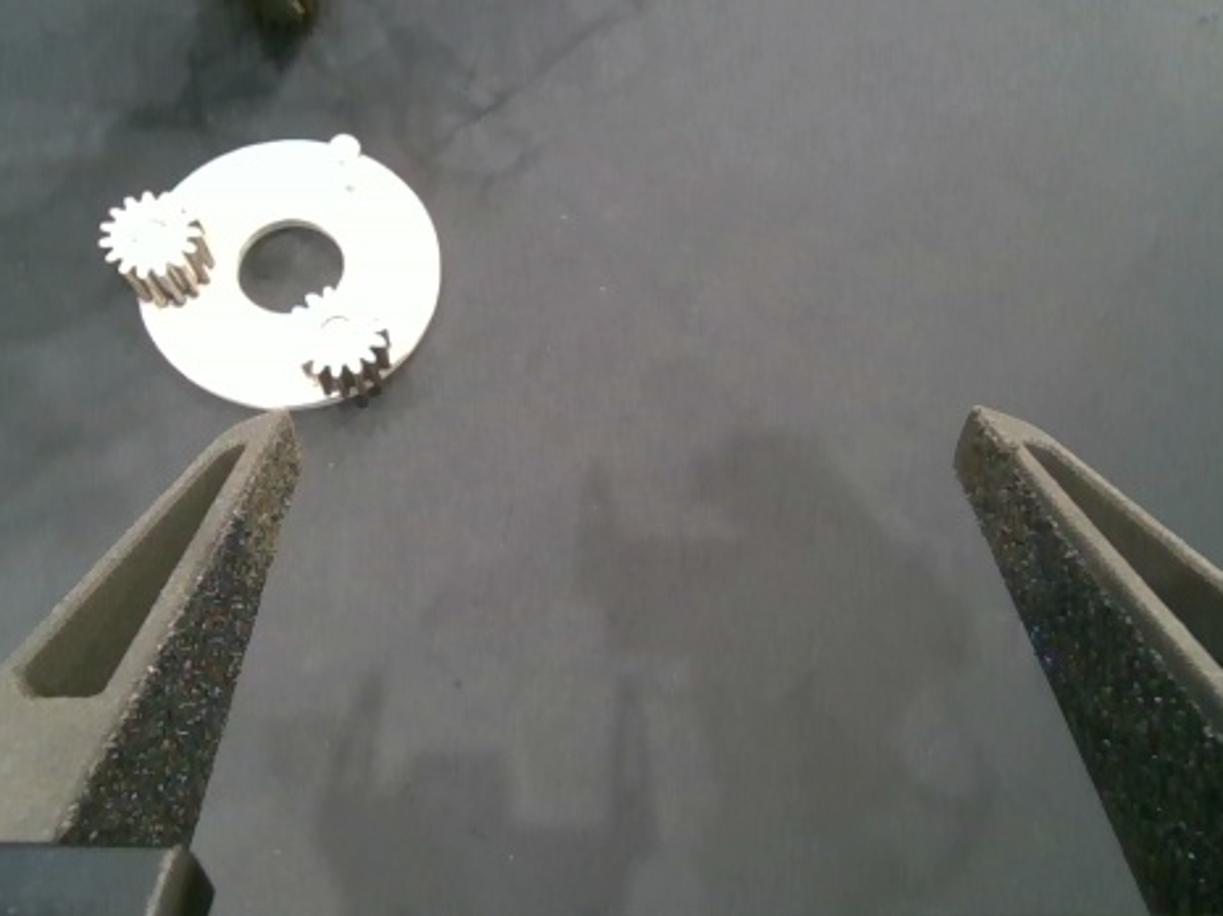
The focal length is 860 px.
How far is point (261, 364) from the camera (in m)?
0.385
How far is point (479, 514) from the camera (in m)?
0.378
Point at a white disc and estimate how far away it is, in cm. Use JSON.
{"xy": [277, 185], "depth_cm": 40.4}
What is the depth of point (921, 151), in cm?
45.2
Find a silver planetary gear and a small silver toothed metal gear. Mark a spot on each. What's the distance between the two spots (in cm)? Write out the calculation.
Silver planetary gear: at (345, 364), depth ≈ 35.9 cm
Small silver toothed metal gear: at (153, 235), depth ≈ 37.8 cm
Difference across the image ≈ 10.8 cm
Depth difference = 37.8 - 35.9 = 1.9 cm
Total distance = sqrt(difference across the image^2 + depth difference^2) = sqrt(10.8^2 + 1.9^2) = 11.0 cm
